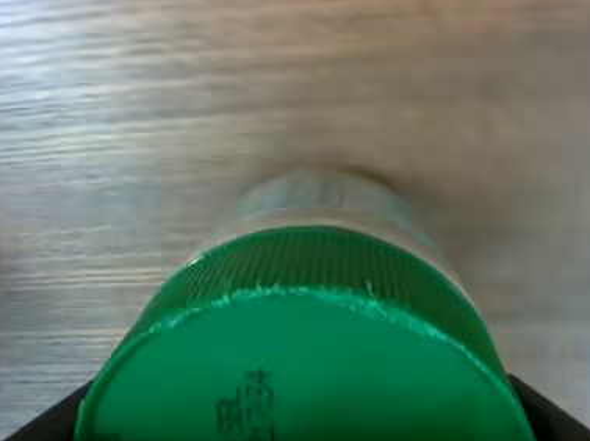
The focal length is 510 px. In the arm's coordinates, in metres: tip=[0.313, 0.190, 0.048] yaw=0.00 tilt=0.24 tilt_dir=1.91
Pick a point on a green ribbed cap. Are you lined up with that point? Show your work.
Green ribbed cap: pixel (304, 363)
Where the gripper would land: (305, 399)
Offset right in the picture ≈ 0.002 m
Offset up in the picture ≈ 0.021 m
Picture right, in the arm's axes = (cos(yaw), sin(yaw)) = (cos(0.00), sin(0.00)) = (1.000, 0.000)
Picture up, in the arm's axes = (-sin(yaw), cos(yaw)) = (0.000, 1.000)
Move = offset right × picture right + offset up × picture up = 0.002 × (1.000, 0.000) + 0.021 × (0.000, 1.000) = (0.002, 0.021) m
Goal = tip + move = (0.313, 0.190) + (0.002, 0.021) = (0.315, 0.211) m
Distance to move = √(0.002² + 0.021²) = 0.021 m
Lined up (within 0.02 m)? 0.021 ≥ 0.02, so no
